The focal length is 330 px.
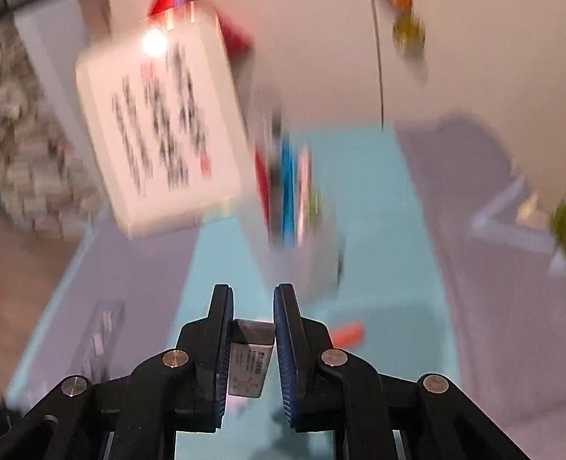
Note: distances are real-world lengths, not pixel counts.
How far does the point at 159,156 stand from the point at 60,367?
268 millimetres

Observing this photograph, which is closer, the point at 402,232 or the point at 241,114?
the point at 402,232

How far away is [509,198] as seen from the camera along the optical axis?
32.9 centimetres

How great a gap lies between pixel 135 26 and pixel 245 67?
10.03 inches

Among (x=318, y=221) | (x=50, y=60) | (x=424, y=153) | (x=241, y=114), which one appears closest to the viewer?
(x=318, y=221)

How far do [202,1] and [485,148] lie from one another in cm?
54.2

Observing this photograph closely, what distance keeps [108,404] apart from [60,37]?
77.0 cm

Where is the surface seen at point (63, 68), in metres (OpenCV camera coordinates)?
(-0.492, -0.363, 0.571)

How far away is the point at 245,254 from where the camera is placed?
1.147 feet

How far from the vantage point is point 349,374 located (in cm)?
7.7

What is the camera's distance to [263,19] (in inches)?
20.46

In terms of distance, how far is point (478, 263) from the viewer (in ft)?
0.937

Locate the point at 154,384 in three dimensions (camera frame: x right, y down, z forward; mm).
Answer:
(-29, 37, 69)

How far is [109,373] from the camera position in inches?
10.42

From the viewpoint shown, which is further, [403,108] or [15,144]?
[15,144]

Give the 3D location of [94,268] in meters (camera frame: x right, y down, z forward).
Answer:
(-0.233, 0.052, 0.366)

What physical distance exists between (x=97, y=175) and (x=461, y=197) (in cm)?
86.7

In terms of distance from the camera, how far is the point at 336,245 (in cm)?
26.7

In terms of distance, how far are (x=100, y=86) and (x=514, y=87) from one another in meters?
0.722

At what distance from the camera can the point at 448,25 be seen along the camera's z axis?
0.462m

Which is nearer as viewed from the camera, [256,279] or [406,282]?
[406,282]

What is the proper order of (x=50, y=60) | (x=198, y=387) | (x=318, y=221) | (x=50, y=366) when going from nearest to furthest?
(x=198, y=387) < (x=318, y=221) < (x=50, y=366) < (x=50, y=60)

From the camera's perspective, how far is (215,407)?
7.2 centimetres
